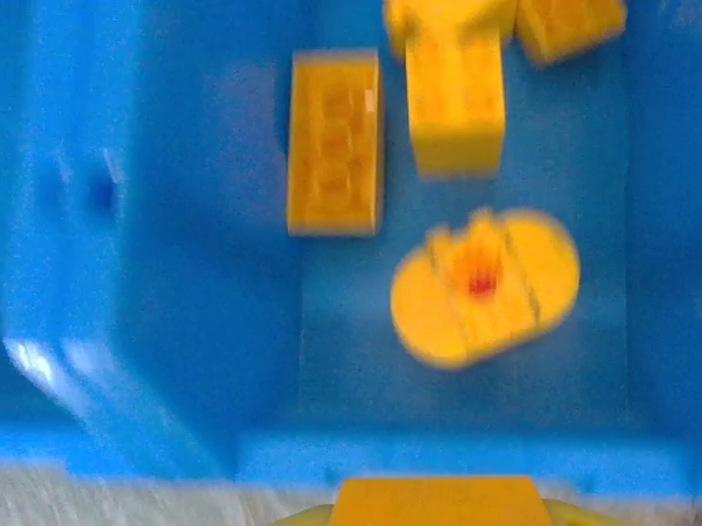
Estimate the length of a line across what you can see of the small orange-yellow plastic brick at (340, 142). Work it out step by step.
True size ≈ 3.3 cm
Endpoints: (290, 141), (382, 144)
Size in pixels = √((382 - 290)² + (144 - 141)²) = 92 px
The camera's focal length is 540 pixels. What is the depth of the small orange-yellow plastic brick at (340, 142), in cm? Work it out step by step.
Distance from the camera = focal length · true size / size in pixels = 540 · 3.3 / 92 = 19.4 cm
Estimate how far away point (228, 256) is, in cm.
14.8
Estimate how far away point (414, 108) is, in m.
0.177
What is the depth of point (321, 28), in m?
0.224
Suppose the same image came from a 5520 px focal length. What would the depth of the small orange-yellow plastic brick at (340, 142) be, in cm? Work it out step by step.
Distance from the camera = focal length · true size / size in pixels = 5520 · 3.3 / 92 = 198.0 cm
